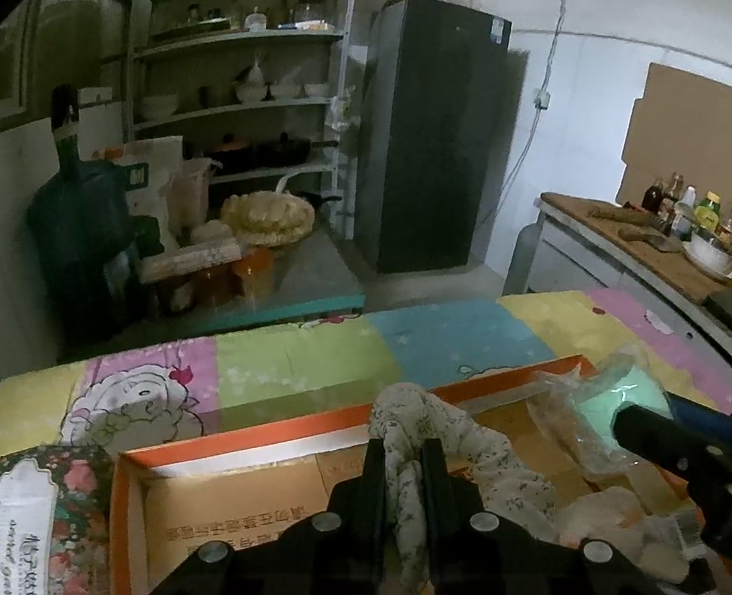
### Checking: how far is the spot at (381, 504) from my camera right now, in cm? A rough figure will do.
8

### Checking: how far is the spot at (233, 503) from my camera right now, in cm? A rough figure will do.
16

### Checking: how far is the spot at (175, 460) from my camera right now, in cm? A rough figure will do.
16

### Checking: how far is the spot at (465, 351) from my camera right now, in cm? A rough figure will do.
28

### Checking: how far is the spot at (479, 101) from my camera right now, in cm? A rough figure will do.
161

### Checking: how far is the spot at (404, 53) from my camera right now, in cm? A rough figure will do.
137

